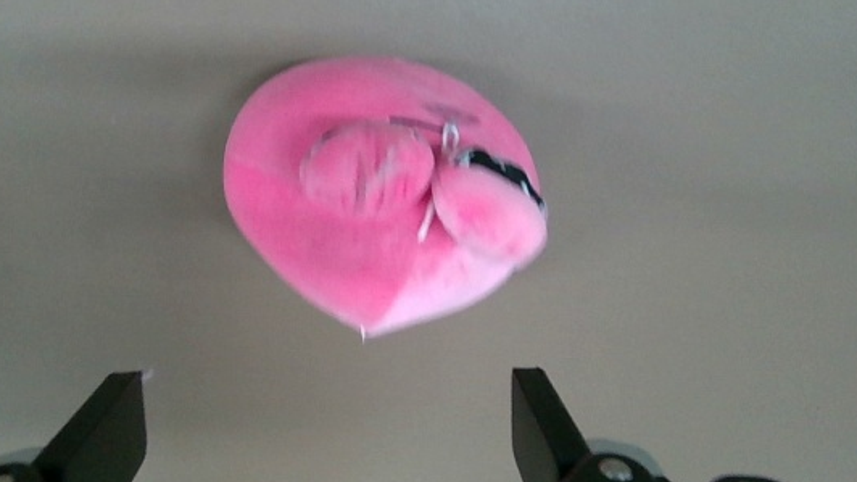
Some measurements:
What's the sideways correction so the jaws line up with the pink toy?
right by 0.017 m
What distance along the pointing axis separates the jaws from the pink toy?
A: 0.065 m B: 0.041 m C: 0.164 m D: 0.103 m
D
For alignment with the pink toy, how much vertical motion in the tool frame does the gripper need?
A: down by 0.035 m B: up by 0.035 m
B
